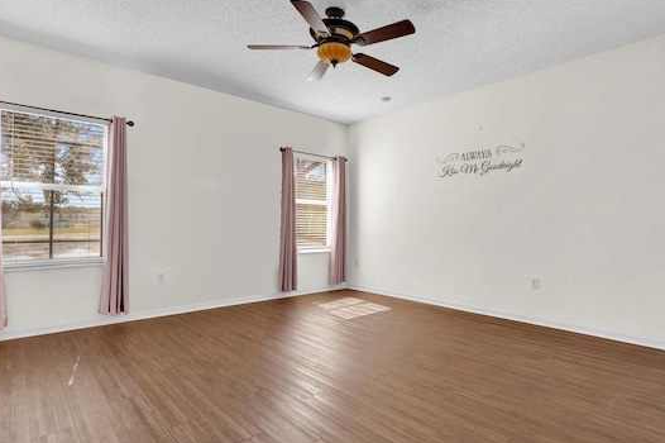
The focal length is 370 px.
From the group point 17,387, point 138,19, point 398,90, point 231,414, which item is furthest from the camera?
point 398,90

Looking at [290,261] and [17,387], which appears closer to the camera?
[17,387]

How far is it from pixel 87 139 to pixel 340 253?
3.94 metres

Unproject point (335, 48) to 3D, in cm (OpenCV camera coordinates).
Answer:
(3, -140, 299)

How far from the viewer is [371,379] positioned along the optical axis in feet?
9.05

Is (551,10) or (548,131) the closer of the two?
(551,10)

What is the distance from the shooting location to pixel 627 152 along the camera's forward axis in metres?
3.57

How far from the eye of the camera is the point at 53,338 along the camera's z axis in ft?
12.7

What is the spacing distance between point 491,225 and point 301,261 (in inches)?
119

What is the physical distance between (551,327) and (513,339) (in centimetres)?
77

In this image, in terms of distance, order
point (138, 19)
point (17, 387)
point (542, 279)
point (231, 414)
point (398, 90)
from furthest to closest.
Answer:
1. point (398, 90)
2. point (542, 279)
3. point (138, 19)
4. point (17, 387)
5. point (231, 414)

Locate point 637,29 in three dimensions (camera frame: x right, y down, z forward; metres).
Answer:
(2.85, -1.79, 3.28)

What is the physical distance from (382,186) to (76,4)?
439cm

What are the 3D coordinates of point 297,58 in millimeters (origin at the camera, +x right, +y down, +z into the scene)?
(-371, -1792, 4083)

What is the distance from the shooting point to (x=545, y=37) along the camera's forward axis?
11.4ft

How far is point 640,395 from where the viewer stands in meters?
2.41

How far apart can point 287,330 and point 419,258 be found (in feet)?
8.01

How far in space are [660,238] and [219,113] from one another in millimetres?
5340

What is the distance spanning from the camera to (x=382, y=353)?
3.30 metres

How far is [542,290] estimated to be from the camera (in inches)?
164

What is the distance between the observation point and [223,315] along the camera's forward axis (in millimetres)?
4744

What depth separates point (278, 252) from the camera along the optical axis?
19.1 feet

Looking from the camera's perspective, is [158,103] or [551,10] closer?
[551,10]
